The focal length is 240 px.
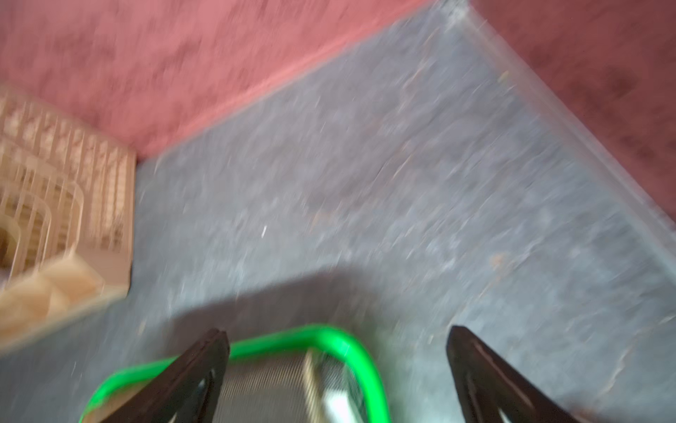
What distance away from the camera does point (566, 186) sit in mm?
306

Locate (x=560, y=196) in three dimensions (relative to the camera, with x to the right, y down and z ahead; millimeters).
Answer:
(292, -16, 305)

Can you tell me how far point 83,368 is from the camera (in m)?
0.43

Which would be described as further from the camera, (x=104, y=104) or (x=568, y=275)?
(x=104, y=104)

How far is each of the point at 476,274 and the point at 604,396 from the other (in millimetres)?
148

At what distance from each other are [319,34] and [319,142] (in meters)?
0.22

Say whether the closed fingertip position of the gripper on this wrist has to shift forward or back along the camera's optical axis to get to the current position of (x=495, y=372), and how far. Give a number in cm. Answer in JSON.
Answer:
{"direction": "back", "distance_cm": 2.4}

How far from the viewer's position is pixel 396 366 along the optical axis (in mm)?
298

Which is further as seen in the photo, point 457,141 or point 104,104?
point 104,104

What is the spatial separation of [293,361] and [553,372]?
0.28 metres

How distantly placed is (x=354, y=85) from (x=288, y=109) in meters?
0.14

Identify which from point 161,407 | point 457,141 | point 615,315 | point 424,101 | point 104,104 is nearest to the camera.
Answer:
point 161,407

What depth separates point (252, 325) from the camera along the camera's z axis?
1.202 feet

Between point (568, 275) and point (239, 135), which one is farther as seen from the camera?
point (239, 135)

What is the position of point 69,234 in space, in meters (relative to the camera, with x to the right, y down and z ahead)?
(-0.483, 0.042, 0.431)

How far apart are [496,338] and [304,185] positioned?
1.102ft

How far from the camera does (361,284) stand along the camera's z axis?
0.34 m

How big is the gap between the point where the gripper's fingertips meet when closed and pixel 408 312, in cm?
25.1

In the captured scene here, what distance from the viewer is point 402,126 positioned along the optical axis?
1.319 ft

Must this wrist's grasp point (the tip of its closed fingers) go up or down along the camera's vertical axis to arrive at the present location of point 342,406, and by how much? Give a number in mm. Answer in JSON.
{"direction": "down", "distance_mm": 116}

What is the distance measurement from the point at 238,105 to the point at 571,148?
59.8 cm

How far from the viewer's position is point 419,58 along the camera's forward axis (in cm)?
43.6

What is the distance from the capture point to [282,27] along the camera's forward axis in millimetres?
453

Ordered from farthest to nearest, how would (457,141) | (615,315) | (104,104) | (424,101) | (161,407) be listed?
(104,104)
(424,101)
(457,141)
(615,315)
(161,407)

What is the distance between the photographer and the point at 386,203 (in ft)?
1.21

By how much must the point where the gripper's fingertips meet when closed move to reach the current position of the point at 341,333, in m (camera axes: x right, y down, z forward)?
(0.007, 0.067, 0.146)

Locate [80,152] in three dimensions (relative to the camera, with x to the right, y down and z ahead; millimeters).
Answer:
(-500, -105, 466)
